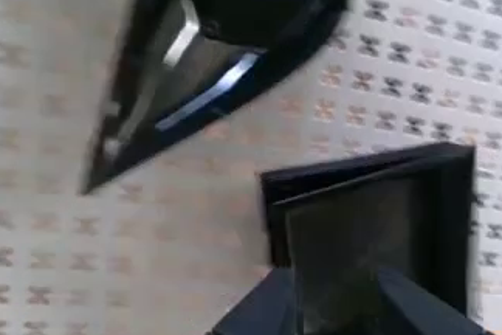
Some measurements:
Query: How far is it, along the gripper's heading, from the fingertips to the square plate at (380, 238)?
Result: 6.9 centimeters.
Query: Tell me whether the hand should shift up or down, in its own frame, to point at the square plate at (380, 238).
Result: Down.
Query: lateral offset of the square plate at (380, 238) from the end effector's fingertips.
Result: 2.3 centimeters to the right.
